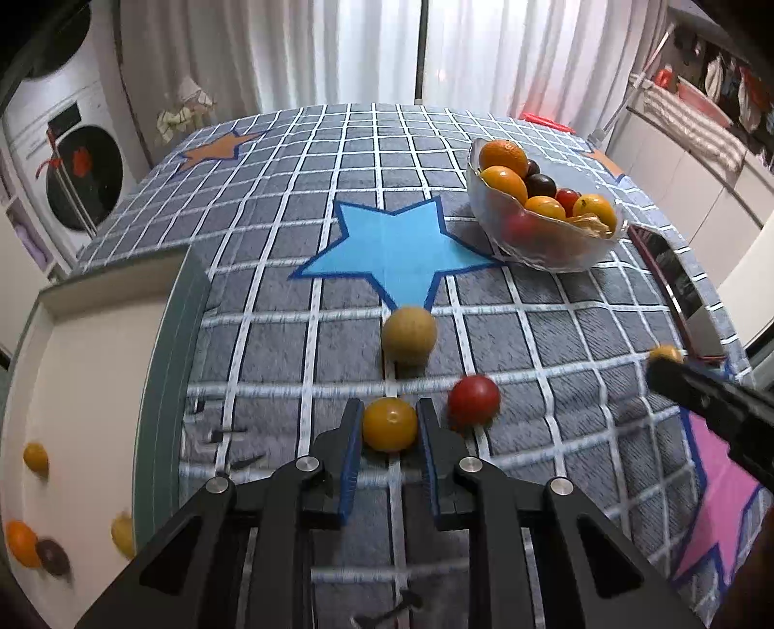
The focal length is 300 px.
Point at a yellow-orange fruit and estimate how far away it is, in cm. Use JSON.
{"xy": [390, 424], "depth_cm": 10.9}
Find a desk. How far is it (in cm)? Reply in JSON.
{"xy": [271, 271], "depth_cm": 17.3}
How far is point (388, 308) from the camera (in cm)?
16.0
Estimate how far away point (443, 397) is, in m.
0.13
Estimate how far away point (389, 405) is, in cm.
11.3
